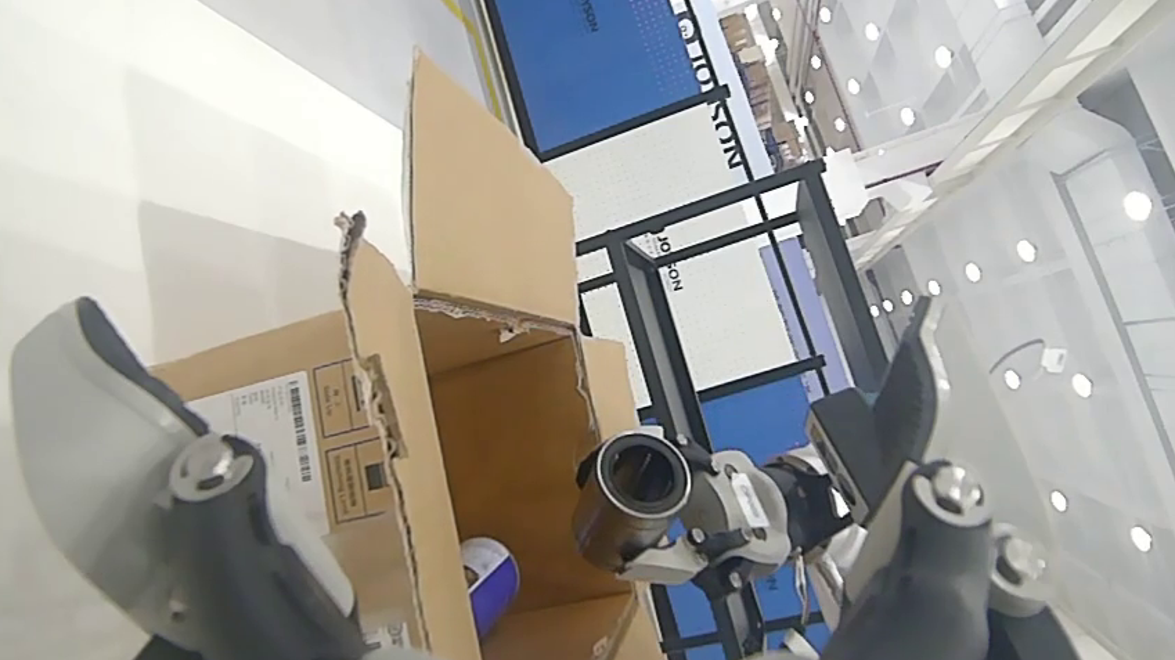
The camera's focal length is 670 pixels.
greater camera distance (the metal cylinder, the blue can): The blue can
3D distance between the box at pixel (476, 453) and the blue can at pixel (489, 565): 8.8 cm
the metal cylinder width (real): 4.8 cm
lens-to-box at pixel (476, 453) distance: 53.4 cm
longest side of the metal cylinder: 7.5 cm
